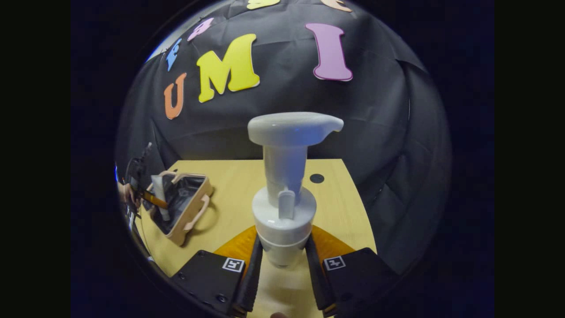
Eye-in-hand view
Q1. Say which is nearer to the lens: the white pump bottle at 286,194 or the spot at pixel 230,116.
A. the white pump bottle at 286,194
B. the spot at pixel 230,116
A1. A

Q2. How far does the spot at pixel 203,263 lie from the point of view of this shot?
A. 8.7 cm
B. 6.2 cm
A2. B

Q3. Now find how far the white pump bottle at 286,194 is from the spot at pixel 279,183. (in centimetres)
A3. 0.7 cm

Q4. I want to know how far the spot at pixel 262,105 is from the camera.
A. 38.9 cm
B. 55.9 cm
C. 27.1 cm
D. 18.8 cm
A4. B

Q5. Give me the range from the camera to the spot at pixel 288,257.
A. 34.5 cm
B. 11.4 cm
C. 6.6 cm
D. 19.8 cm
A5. B

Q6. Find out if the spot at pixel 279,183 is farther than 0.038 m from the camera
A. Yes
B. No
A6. A

